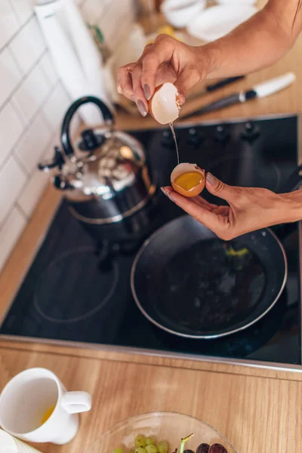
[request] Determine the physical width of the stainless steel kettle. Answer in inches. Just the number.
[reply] 8.6
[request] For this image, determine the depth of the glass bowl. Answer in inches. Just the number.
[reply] 32.2
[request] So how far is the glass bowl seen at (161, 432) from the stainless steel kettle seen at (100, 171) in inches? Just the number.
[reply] 18.0
